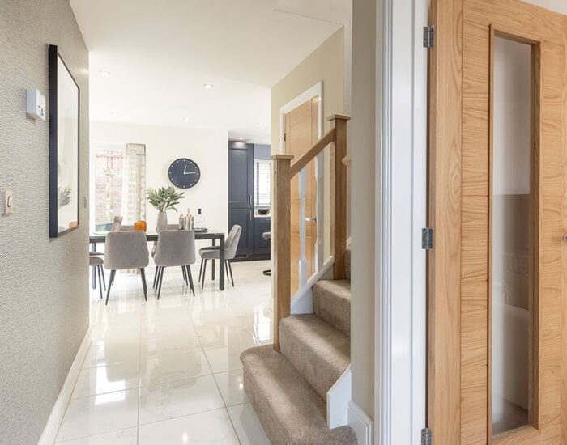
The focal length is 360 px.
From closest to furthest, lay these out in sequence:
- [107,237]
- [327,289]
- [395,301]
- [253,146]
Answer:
[395,301], [327,289], [107,237], [253,146]

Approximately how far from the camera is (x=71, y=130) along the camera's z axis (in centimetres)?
247

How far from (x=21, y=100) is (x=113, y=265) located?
10.9ft

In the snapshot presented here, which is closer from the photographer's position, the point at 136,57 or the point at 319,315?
the point at 319,315

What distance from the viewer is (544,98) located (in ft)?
5.16

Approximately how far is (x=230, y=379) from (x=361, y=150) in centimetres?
184

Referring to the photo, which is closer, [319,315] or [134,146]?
[319,315]

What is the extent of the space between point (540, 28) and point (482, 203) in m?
0.85

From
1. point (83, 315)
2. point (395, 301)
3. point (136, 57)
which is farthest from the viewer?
point (136, 57)

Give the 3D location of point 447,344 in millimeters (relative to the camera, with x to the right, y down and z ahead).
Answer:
(638, 474, 1384)

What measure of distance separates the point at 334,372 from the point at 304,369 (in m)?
0.32

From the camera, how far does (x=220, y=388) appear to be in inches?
93.5

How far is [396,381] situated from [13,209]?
1.64m

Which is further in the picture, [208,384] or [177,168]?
[177,168]

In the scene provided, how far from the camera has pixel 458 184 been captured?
4.55 ft

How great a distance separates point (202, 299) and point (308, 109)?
9.03 ft

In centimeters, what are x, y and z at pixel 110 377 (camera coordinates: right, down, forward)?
(-124, 111, 255)

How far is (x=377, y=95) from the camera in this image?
1.40 m

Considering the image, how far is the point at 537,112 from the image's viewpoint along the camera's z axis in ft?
5.16

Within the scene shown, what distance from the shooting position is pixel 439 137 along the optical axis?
1.36 metres

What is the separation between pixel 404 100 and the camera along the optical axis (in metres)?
1.36

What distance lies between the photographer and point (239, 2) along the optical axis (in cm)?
267

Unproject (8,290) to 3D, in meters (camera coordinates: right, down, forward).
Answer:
(-1.03, 0.26, 1.33)
